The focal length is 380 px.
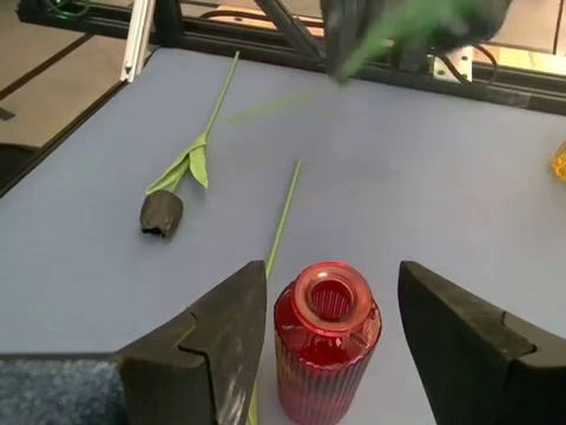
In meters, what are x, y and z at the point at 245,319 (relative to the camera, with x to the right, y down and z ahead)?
(-0.008, 0.022, 0.078)

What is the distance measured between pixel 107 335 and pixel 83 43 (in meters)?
2.707

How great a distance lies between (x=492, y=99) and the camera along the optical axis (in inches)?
19.30

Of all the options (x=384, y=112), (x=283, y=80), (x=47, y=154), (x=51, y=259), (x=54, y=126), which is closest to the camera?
(x=51, y=259)

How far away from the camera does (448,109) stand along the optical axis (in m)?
0.483

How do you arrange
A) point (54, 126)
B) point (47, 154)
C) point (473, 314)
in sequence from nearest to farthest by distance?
point (473, 314), point (47, 154), point (54, 126)

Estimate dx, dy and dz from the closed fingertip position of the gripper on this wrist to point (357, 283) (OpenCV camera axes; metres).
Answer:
(0.018, 0.012, 0.058)

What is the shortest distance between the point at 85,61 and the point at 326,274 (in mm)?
2603

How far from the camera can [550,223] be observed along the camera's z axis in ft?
1.166

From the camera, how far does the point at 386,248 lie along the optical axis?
0.339 m

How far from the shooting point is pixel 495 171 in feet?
1.328

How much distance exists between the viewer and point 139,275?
0.323 metres

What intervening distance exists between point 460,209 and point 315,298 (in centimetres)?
26.0

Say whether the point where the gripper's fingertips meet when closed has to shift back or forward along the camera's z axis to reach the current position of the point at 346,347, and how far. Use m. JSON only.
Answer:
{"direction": "forward", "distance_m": 0.051}

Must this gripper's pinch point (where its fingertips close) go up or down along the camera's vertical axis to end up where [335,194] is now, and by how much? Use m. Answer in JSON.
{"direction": "up", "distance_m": 0.038}

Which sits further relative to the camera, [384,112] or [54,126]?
[54,126]

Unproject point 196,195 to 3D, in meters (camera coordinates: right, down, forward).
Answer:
(-0.086, -0.017, 0.383)

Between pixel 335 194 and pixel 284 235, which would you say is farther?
pixel 335 194

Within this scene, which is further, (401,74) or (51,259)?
(401,74)

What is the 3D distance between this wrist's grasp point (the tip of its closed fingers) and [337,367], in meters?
0.070

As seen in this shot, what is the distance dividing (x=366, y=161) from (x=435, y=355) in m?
0.351

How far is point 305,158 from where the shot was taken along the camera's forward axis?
41.9cm

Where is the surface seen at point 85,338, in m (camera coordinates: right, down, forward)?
(-0.147, 0.094, 0.287)

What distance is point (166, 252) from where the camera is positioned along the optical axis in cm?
33.8

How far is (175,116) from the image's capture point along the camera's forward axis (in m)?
0.473

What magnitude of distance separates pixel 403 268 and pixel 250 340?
46 millimetres

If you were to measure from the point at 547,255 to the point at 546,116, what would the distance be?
0.774 ft
